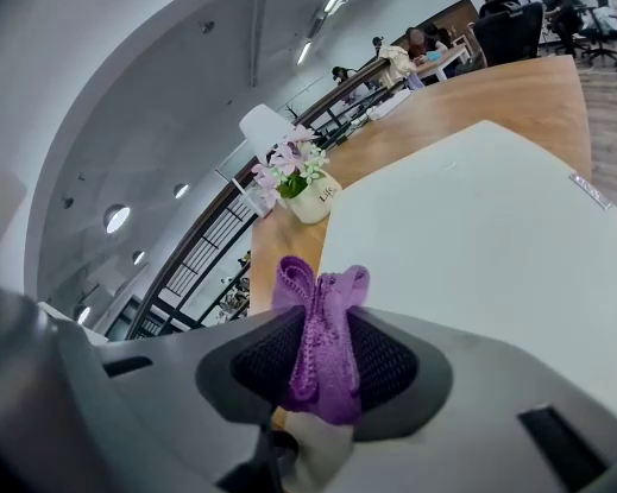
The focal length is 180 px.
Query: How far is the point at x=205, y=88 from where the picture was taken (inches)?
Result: 126.7 in
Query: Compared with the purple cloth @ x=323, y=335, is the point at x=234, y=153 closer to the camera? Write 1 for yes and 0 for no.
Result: 0
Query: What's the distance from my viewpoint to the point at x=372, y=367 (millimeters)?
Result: 68 mm
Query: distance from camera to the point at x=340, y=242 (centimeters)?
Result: 19.7 cm
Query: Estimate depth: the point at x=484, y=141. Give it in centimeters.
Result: 11.6 cm
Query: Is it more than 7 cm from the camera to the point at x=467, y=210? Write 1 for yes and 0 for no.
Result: 1
